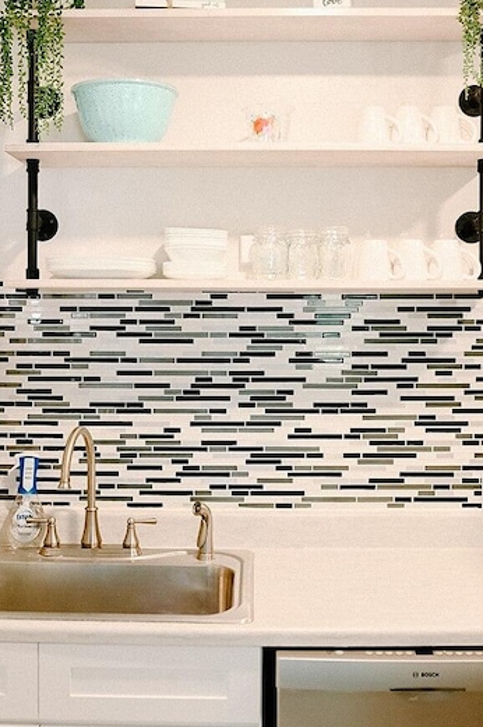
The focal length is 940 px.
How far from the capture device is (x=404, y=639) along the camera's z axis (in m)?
1.95

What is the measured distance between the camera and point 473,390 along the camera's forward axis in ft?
8.45

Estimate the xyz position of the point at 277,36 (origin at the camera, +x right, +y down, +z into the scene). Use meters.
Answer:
(0.09, -0.86, 2.48)

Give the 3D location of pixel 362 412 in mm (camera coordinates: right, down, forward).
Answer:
(330, 133, 2575)

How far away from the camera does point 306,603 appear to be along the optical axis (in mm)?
2118

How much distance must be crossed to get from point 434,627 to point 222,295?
104cm

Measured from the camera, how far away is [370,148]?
88.5 inches

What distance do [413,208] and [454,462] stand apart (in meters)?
0.70

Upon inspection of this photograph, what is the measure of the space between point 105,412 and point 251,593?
2.30 feet

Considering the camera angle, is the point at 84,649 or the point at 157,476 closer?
the point at 84,649

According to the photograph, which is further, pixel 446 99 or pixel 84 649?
pixel 446 99

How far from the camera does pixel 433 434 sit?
258 centimetres

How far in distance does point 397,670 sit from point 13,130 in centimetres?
167

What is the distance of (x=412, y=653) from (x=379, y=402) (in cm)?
80

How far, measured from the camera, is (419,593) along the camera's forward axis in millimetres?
2187

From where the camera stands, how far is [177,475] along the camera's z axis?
8.46 ft

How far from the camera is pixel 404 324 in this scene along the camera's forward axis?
8.39ft

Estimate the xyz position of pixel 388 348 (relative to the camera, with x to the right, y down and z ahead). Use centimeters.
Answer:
(40, -4, 256)

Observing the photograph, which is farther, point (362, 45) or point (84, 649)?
point (362, 45)

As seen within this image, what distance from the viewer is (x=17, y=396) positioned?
2.57 metres

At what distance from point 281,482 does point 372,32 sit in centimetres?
121
